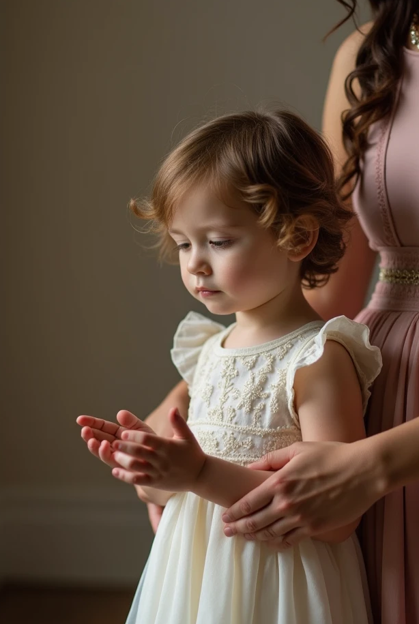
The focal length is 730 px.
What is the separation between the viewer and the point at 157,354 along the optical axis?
2207 millimetres

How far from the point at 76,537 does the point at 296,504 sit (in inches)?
59.6

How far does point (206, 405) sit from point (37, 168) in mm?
1230

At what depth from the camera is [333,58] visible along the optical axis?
2000 mm

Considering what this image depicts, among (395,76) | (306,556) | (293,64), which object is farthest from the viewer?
(293,64)

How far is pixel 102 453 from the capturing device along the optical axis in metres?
0.95

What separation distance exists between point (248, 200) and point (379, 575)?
0.62m

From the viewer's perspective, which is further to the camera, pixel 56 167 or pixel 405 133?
pixel 56 167

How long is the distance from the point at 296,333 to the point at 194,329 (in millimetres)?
300

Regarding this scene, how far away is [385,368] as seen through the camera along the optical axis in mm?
1184

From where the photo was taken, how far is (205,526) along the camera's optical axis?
110 cm

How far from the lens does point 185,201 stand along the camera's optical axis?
109 cm

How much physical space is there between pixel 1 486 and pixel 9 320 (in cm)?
53

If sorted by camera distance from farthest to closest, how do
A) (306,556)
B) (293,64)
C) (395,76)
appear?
(293,64)
(395,76)
(306,556)

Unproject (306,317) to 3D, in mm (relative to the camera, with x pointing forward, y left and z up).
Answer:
(1174, -158, -9)

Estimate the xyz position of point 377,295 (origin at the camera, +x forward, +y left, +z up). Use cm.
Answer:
(130, -30, 3)

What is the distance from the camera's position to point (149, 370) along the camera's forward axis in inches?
87.3

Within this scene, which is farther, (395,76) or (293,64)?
(293,64)

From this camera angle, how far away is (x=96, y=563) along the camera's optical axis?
2307 mm

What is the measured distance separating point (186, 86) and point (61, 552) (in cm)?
148

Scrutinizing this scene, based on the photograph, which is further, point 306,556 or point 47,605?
point 47,605

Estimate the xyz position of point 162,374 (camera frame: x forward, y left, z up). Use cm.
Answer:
(222, 14, -19)

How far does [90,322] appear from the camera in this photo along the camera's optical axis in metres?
2.21
